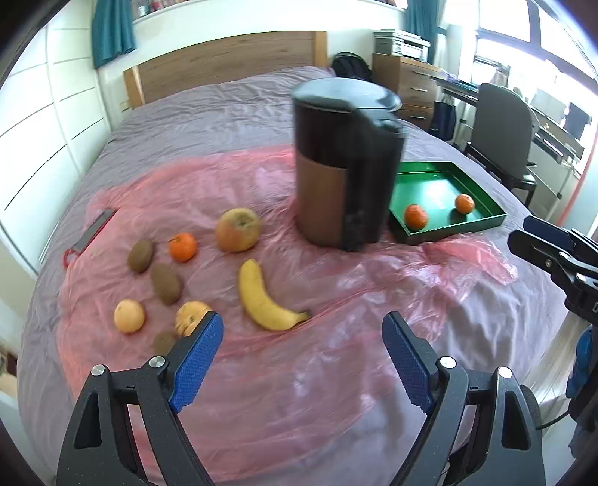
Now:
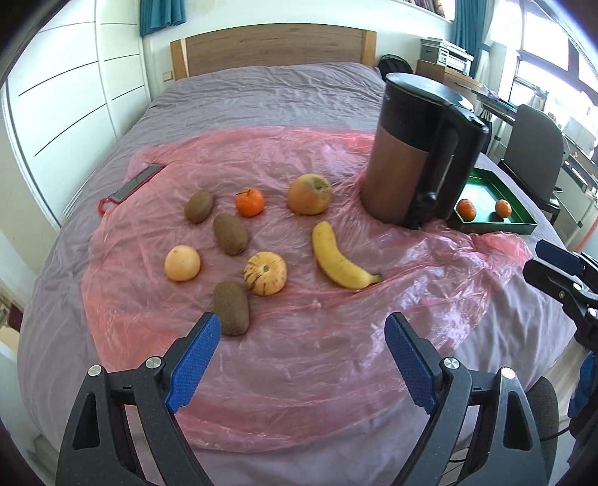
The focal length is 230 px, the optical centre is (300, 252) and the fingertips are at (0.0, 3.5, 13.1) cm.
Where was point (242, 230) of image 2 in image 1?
[173, 280]
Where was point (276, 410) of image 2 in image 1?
[208, 451]
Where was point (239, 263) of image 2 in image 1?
[174, 313]
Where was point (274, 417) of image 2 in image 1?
[207, 457]
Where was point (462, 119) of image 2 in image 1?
[371, 125]
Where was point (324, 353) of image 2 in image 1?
[250, 399]
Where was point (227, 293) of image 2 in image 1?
[163, 345]
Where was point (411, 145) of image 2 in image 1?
[326, 164]
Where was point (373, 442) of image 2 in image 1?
[308, 478]
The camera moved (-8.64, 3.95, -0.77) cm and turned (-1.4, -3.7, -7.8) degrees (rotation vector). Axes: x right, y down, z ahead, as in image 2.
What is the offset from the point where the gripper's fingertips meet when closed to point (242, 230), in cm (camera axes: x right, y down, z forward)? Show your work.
In image 1: (173, 280)
Lens distortion: too large to triangulate
Estimated depth: about 31.9 cm
Right of the camera: about -8.3 cm
Down from the camera: about -3.1 cm
From the fingertips = (right, down, depth) - fingertips = (-8.3, -3.1, 31.9) - (0.0, 3.5, 13.1) = (-8.3, -6.6, 18.8) cm
If I closed now, would that point be between the fingertips? no
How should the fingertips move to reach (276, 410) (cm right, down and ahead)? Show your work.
In image 1: (208, 451)
Lens distortion: too large to triangulate
Estimated depth: about 17.6 cm
Right of the camera: about -2.2 cm
Down from the camera: about 14.7 cm
From the fingertips = (right, down, depth) - fingertips = (-2.2, 14.7, 17.6) - (0.0, 3.5, 13.1) = (-2.2, 11.2, 4.5) cm
If I closed now, would that point be between the fingertips? no
